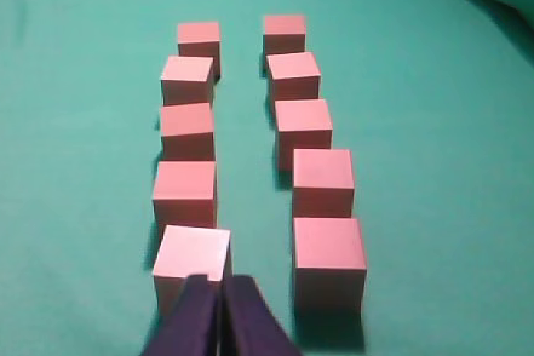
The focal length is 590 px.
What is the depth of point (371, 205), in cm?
30.5
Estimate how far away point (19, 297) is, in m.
0.27
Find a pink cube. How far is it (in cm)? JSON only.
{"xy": [322, 173], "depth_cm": 28.4}
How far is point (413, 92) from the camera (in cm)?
38.2
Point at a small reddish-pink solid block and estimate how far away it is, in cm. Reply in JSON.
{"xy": [331, 264], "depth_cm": 24.2}
